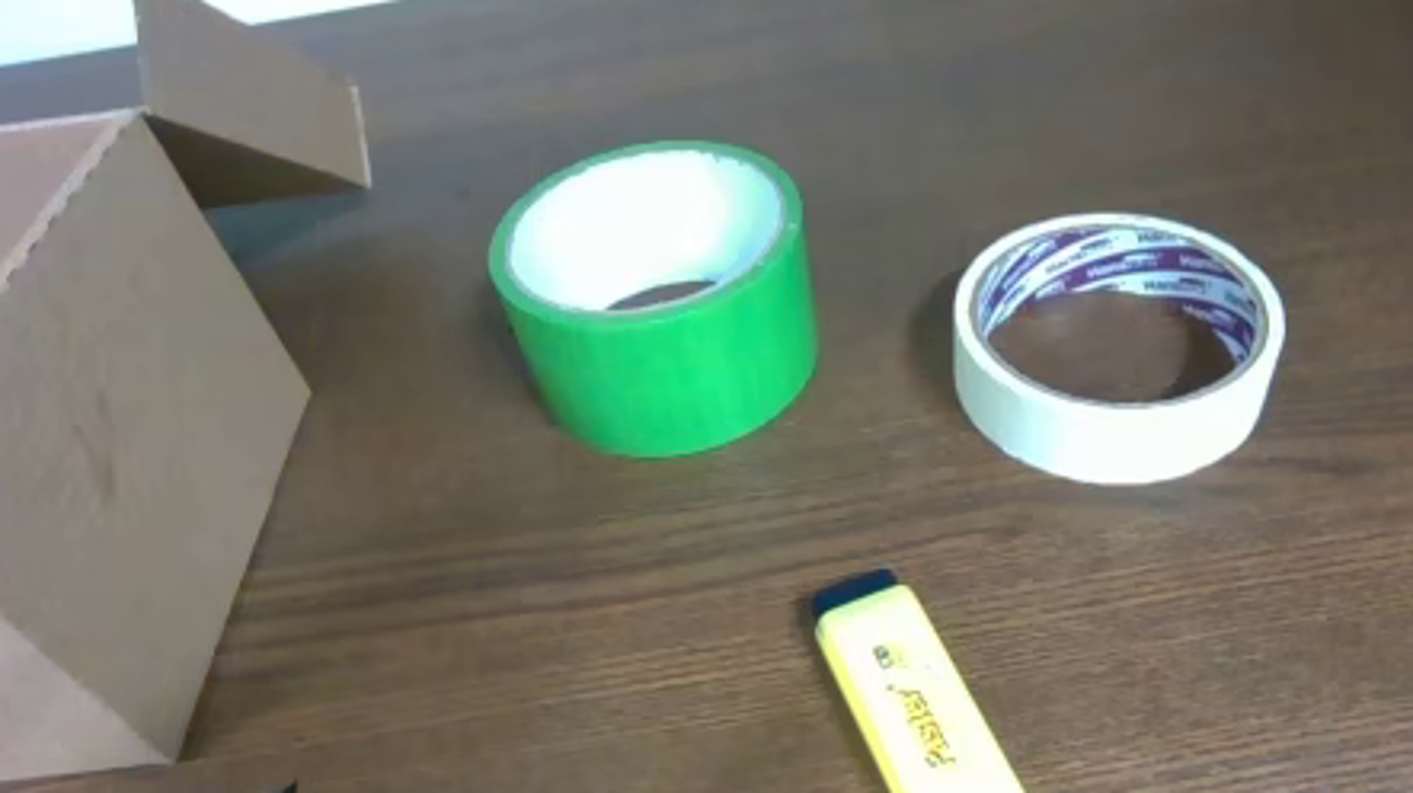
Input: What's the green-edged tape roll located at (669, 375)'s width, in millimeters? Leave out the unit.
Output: 80
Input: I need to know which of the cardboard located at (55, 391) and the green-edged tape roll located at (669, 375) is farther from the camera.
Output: green-edged tape roll
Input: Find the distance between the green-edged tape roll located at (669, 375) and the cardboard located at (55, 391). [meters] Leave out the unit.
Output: 0.138
